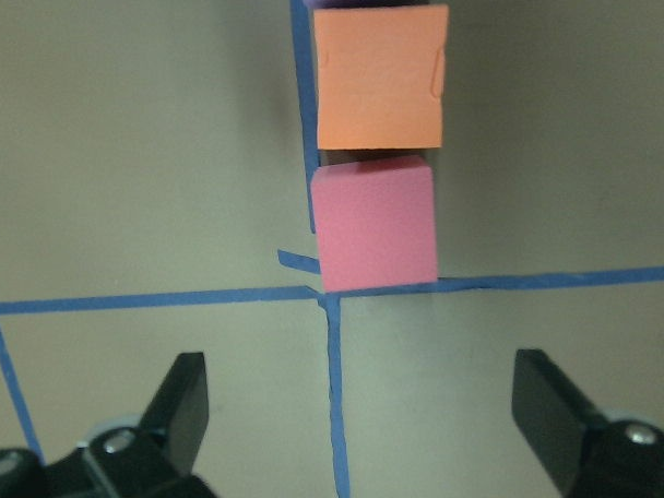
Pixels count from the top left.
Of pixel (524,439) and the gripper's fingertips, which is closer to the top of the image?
The gripper's fingertips are nearer the top of the image than pixel (524,439).

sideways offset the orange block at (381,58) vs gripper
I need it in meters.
Lining my fingers up with the orange block at (381,58) takes a sideways move of 0.013 m right.

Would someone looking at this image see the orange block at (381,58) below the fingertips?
No.

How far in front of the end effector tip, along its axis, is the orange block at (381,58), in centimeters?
The orange block at (381,58) lies ahead of the gripper tips, along the gripper axis, by 9.4 cm.

